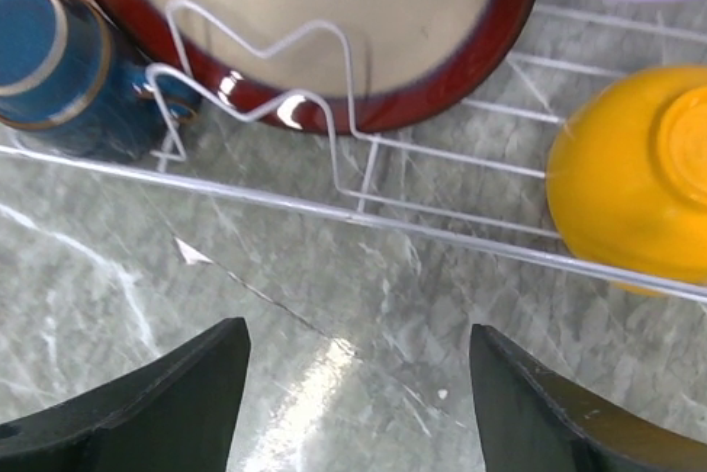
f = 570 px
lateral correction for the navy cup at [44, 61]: 12.9 centimeters left.
